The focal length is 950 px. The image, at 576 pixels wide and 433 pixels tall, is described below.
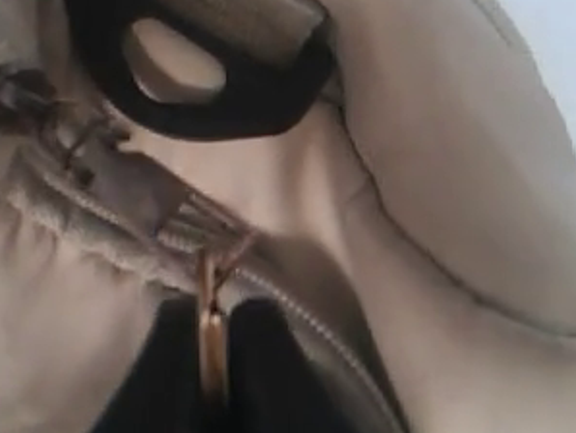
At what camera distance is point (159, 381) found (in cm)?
9.8

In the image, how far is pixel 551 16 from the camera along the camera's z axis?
0.461m

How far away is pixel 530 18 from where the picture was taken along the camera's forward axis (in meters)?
0.455

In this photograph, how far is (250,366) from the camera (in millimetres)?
102

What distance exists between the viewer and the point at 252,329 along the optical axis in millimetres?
112

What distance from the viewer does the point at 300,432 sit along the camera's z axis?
0.088m

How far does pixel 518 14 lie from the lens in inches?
17.88

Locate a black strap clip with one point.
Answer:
[174,93]
